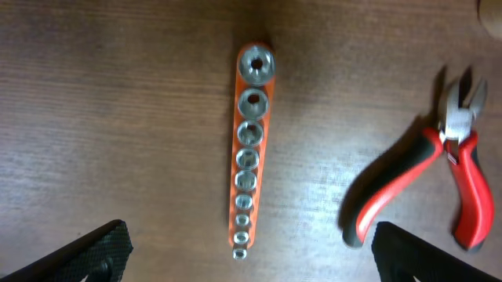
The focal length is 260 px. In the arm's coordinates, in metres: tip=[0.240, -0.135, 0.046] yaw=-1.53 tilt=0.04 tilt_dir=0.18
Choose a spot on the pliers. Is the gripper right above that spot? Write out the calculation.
Pliers: at (453, 138)
Spot straight below the gripper: (249, 181)
Gap right in the image ≈ 0.103 m
Gap up in the image ≈ 0.021 m
Image right, in the arm's axes = (cos(yaw), sin(yaw)) = (cos(-1.53), sin(-1.53)) = (0.041, -0.999)
Image up, in the arm's axes = (-sin(yaw), cos(yaw)) = (0.999, 0.041)
Move = gap right * image right + gap up * image up = 0.103 * (0.041, -0.999) + 0.021 * (0.999, 0.041) = (0.025, -0.102) m
New position = tip + move = (0.240, -0.135) + (0.025, -0.102) = (0.265, -0.237) m
Length of the move = sqrt(0.025^2 + (-0.102)^2) = 0.105 m
Lined up (within 0.02 m)? 0.105 >= 0.02, so no
